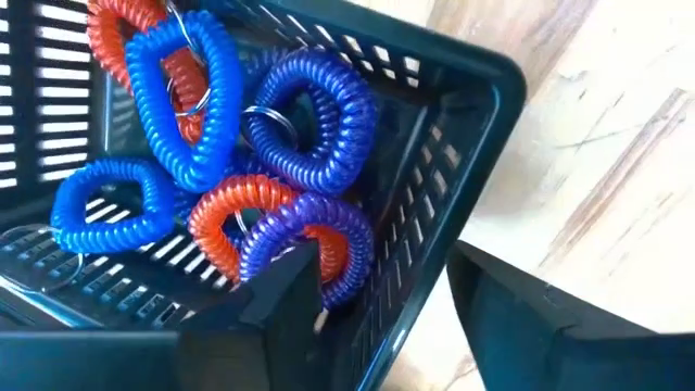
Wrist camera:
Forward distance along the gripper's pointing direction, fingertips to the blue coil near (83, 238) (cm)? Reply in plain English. Along the tool axis, the blue coil near (83, 238) sits beyond the tool tip by 1.5 centimetres.
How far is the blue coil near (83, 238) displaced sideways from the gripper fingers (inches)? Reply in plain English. The horizontal offset in the image from the tool tip to the blue coil near (83, 238) is 4.1 inches to the left.
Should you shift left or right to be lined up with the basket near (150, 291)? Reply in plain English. Compared with the jaws, the basket near (150, 291) is off to the left.
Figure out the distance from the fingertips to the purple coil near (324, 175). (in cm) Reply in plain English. The distance separating the purple coil near (324, 175) from the fingertips is 3.4 centimetres.
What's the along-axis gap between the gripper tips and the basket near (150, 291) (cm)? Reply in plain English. Depth-wise, along the approach, the basket near (150, 291) lies in front of the fingers by 1.1 centimetres.
